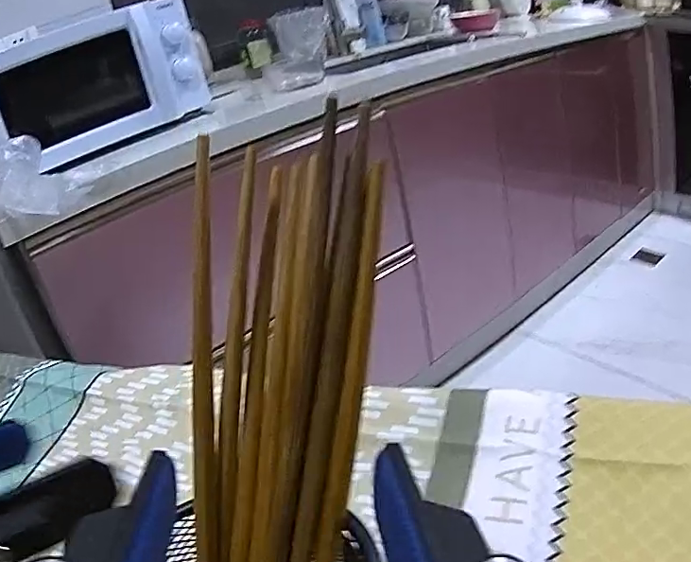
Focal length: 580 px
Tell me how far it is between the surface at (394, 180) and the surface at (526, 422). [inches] approx. 36.2 in
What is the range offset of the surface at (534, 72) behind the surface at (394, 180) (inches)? approx. 9.5 in
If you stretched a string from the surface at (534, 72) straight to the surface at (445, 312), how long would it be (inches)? approx. 27.0 in
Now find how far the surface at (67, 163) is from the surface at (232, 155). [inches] approx. 12.3 in
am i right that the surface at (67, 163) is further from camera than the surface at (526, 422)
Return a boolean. true
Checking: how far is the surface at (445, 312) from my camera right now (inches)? approx. 54.8 in
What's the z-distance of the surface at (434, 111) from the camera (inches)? approx. 47.8 in
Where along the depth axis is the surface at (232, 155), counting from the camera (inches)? approx. 37.0 in
